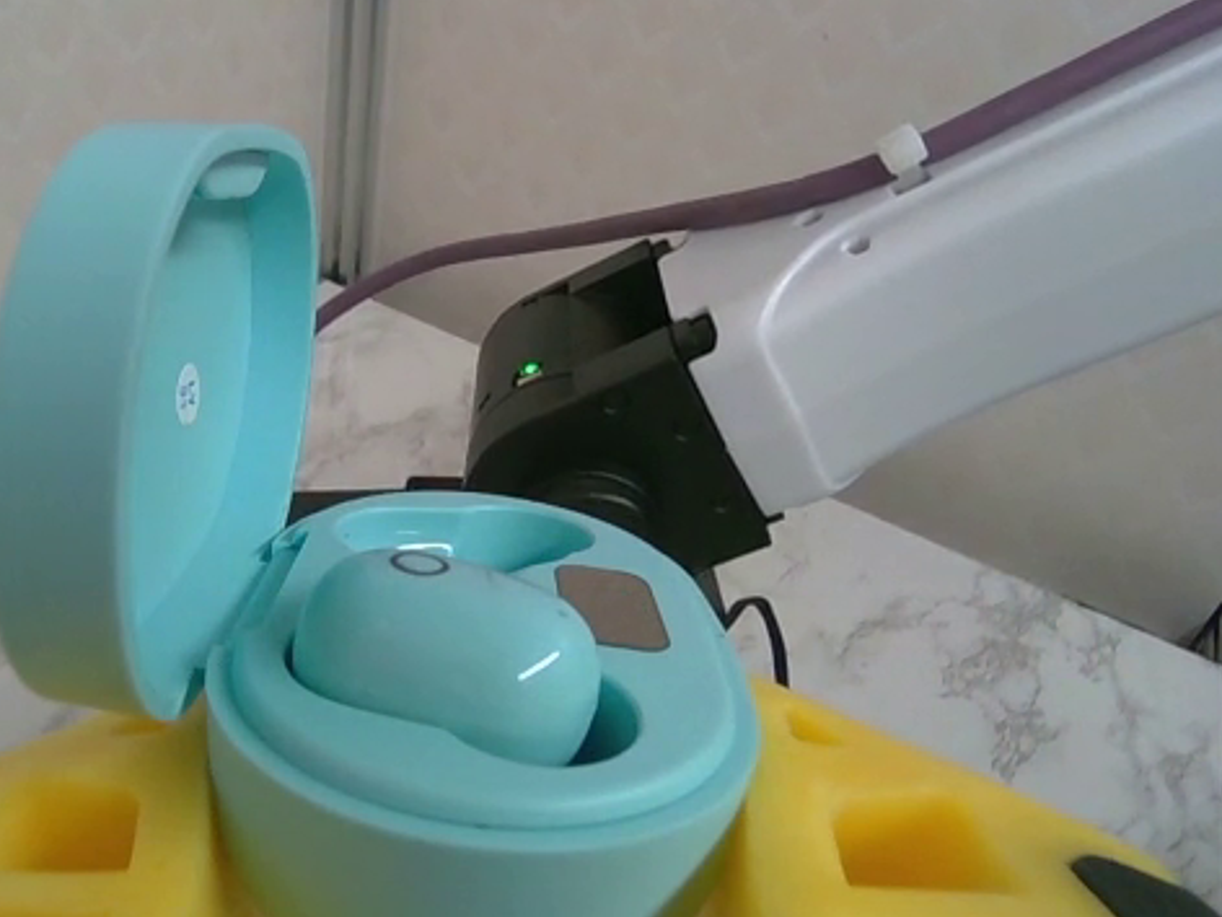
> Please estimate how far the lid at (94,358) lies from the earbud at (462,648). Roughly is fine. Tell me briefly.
Best guess: 28 mm.
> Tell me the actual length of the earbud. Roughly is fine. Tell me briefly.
Around 20 mm long.
